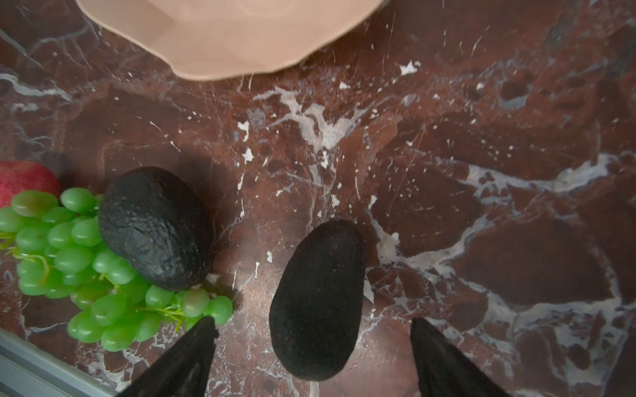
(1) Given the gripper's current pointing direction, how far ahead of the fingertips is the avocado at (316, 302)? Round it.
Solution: 2 centimetres forward.
